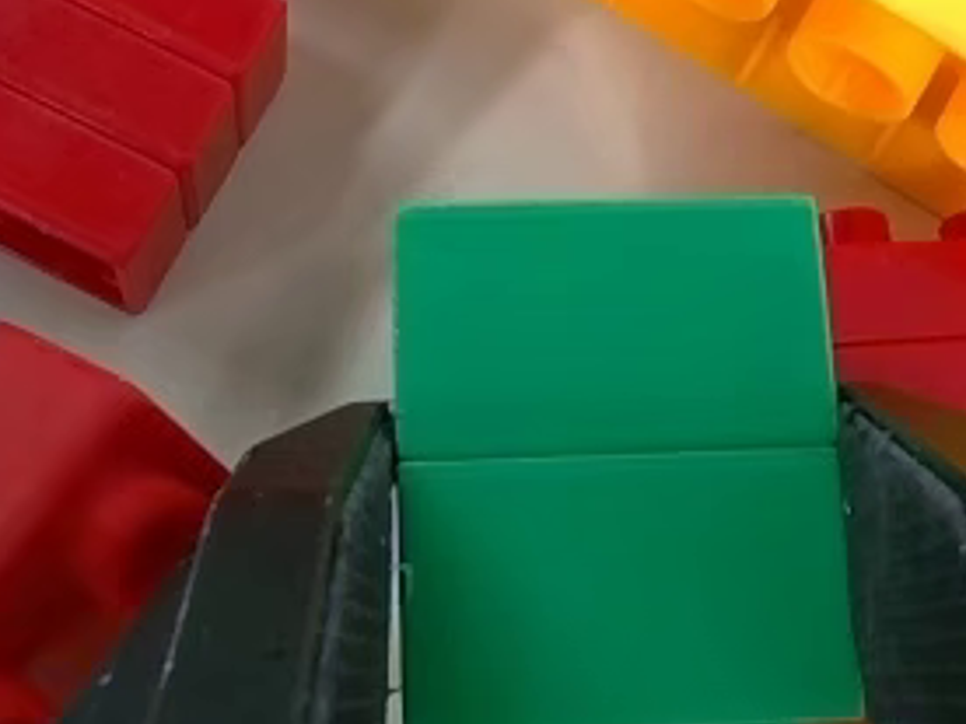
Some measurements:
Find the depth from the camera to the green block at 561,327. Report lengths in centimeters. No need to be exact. 10 centimeters.
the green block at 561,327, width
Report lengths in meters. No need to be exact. 0.02 meters.
